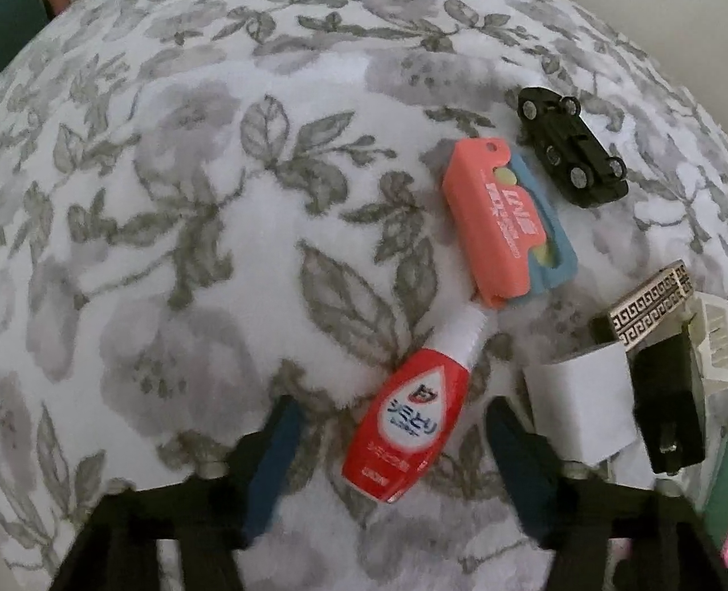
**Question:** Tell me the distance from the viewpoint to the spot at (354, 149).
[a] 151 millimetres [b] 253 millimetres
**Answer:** [a]

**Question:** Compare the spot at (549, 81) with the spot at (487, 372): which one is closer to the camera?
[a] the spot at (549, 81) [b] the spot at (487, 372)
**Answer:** [b]

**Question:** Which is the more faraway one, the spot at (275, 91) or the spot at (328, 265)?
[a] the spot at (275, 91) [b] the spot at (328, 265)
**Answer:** [a]

